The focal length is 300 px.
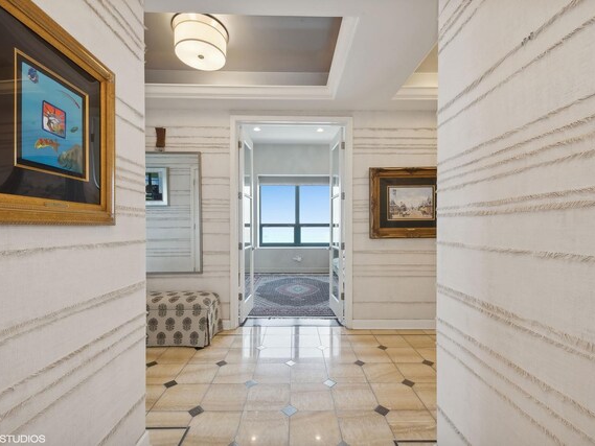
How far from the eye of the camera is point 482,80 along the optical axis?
42.7 inches

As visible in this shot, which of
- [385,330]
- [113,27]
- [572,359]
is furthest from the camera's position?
[385,330]

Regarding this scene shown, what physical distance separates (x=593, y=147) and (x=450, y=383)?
1087 mm

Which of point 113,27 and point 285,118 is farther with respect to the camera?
point 285,118

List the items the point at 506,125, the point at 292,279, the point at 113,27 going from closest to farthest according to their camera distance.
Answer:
the point at 506,125 < the point at 113,27 < the point at 292,279

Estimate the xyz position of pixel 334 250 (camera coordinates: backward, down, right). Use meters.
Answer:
(-4.26, 0.39, 0.52)

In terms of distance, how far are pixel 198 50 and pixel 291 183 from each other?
4.60 meters

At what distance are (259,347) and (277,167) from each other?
14.9 ft

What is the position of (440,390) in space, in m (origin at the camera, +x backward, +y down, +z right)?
(-1.41, 0.79, 0.68)

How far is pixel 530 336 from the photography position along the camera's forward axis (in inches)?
34.2

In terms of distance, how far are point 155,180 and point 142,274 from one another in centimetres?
230

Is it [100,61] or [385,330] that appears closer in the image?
[100,61]

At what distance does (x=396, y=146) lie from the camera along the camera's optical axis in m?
3.46

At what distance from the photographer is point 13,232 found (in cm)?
77

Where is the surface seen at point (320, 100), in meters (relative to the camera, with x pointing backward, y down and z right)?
(-3.17, -1.30, 0.25)

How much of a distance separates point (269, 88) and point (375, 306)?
8.81 ft

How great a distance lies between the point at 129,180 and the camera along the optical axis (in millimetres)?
1318

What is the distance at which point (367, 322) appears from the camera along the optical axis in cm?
345

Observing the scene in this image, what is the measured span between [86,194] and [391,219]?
119 inches

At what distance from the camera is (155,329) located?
2.91 meters

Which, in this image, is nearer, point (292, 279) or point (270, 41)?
point (270, 41)

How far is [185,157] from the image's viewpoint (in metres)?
3.40

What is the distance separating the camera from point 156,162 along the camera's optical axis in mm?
3404
